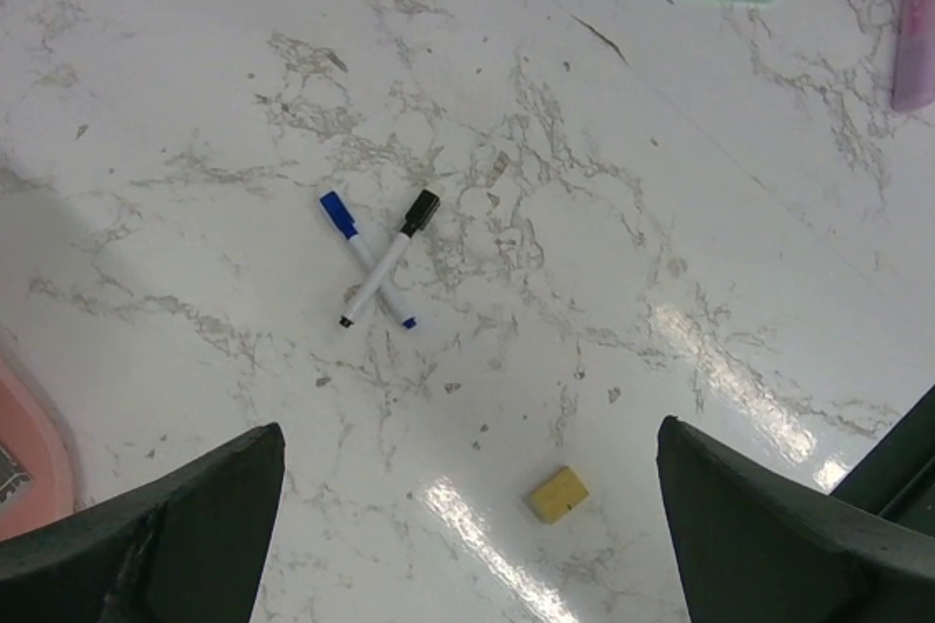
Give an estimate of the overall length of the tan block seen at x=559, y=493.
Around 1.5 inches
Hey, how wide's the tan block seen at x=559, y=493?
Around 1.0 inches
